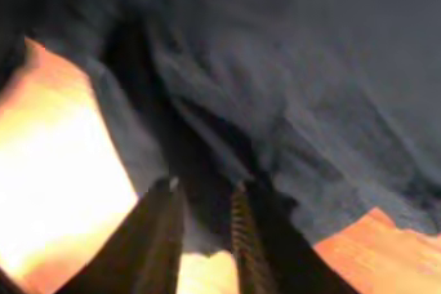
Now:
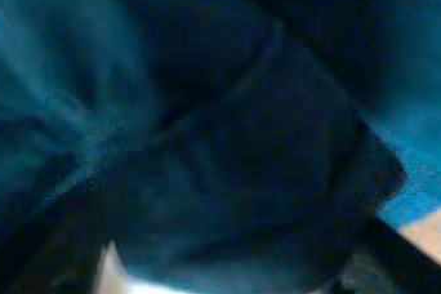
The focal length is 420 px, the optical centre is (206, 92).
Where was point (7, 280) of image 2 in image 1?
on the gripper
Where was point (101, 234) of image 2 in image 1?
on the gripper
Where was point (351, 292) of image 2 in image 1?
on the gripper
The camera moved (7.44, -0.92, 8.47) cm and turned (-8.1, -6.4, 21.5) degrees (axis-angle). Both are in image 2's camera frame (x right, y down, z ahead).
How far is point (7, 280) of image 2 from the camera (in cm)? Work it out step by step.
Match in image 1: it moves with the camera, so can't triangulate
Depth ~ 5.4 cm
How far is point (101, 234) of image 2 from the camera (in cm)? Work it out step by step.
Match in image 1: it moves with the camera, so can't triangulate
Depth ~ 8.9 cm
